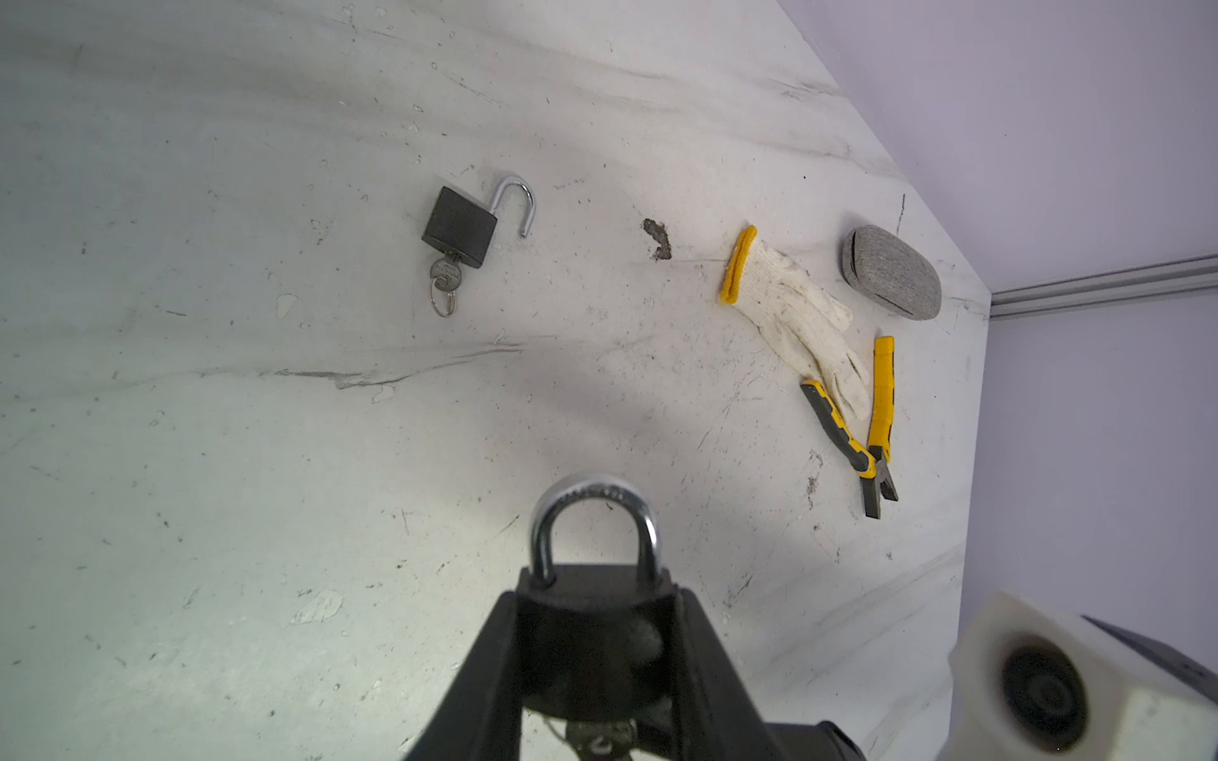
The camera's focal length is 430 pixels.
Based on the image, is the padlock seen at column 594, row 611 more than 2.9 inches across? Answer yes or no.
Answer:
no
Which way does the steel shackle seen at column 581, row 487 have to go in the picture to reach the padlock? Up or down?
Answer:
down
